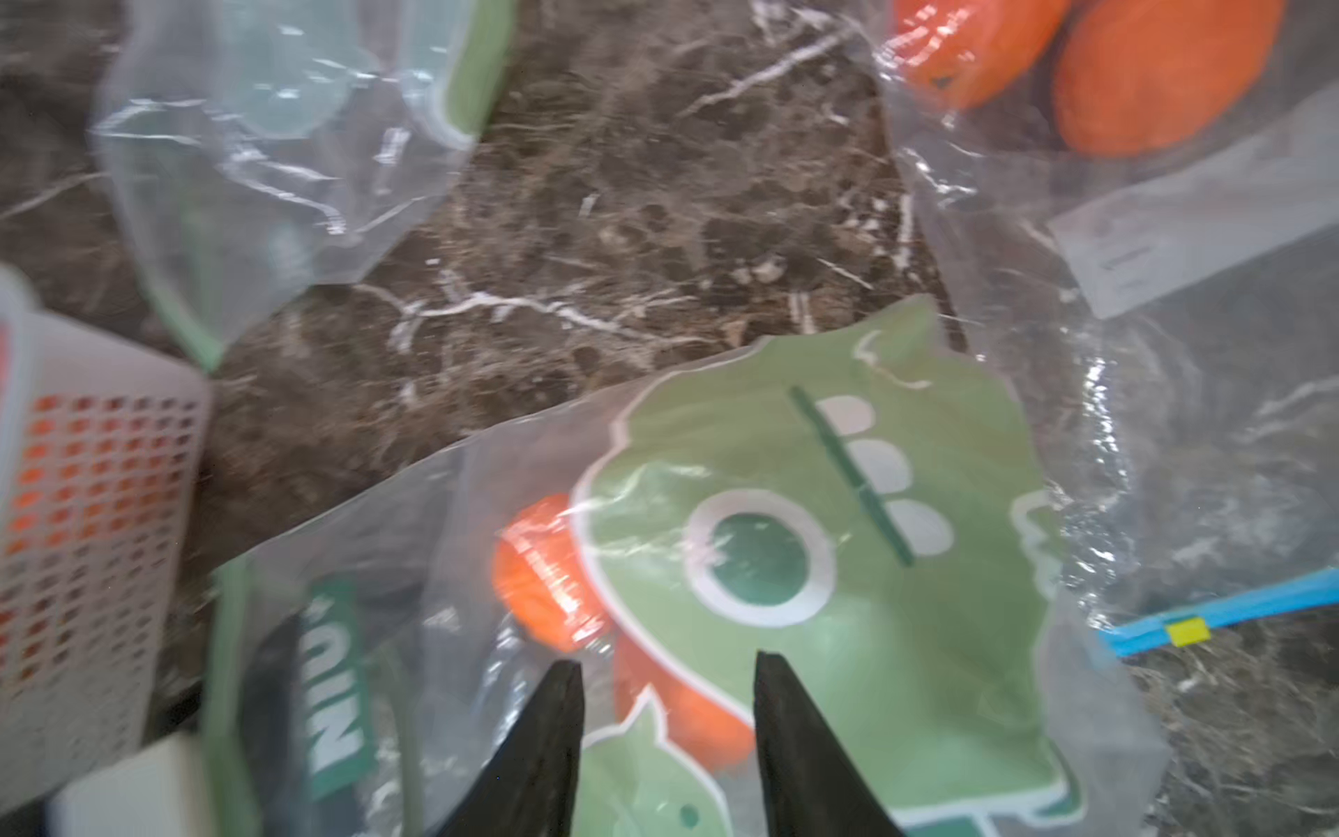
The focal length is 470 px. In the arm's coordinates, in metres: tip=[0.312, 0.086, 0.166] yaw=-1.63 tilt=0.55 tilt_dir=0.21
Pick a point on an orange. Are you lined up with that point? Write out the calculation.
Orange: pixel (959, 47)
Spot straight below the gripper: (719, 539)
Offset right in the image ≈ 0.102 m
Offset up in the image ≈ 0.198 m
Image right, in the arm's axes = (cos(yaw), sin(yaw)) = (cos(-1.63), sin(-1.63)) = (-0.059, -0.998)
Image up, in the arm's axes = (-sin(yaw), cos(yaw)) = (0.998, -0.059)
Move = offset right × image right + offset up × image up = 0.102 × (-0.059, -0.998) + 0.198 × (0.998, -0.059) = (0.192, -0.113) m
Target = tip + move = (0.312, 0.086) + (0.192, -0.113) = (0.504, -0.027) m
Length of the move = √(0.192² + (-0.113)²) = 0.223 m
Lined up (within 0.02 m)? 0.223 ≥ 0.02, so no
